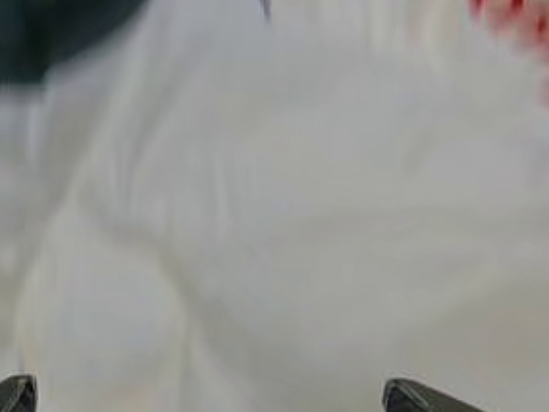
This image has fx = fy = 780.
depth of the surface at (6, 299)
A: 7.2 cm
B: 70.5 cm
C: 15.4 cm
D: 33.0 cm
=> C
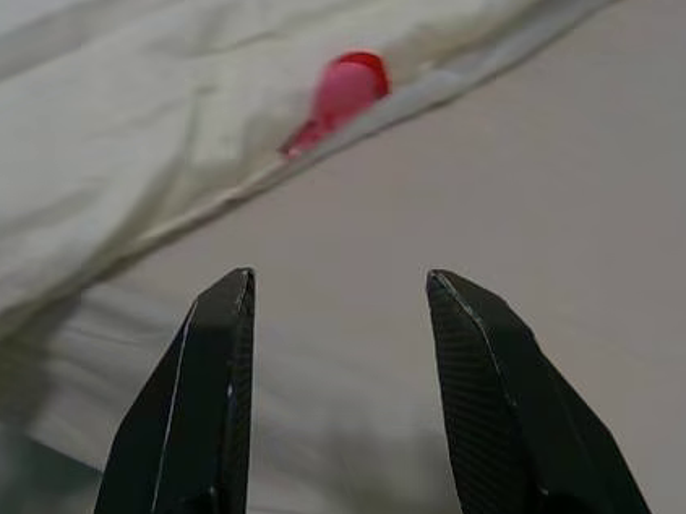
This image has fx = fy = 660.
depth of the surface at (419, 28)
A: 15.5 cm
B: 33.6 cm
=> B
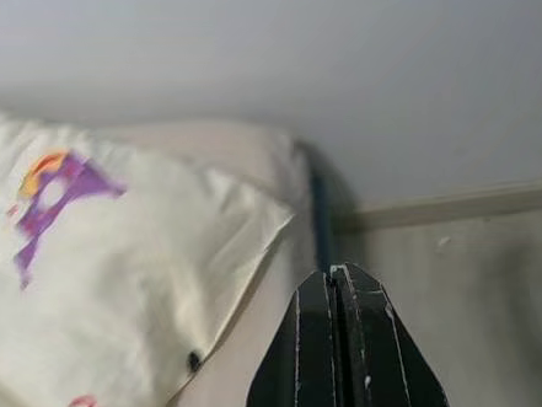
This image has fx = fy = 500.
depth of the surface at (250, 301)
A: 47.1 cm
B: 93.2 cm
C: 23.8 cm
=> A
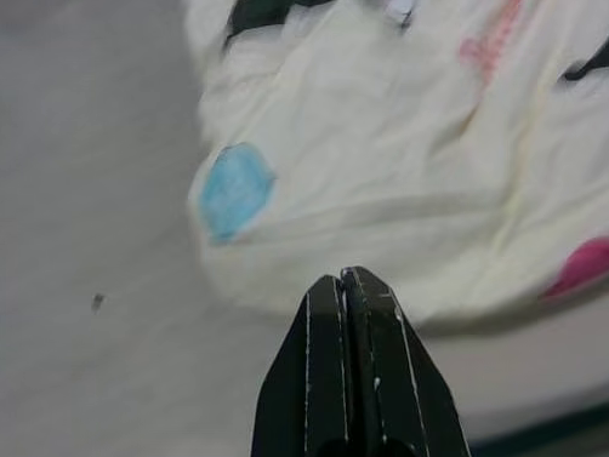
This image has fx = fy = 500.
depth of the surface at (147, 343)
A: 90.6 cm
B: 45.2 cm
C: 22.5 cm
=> A
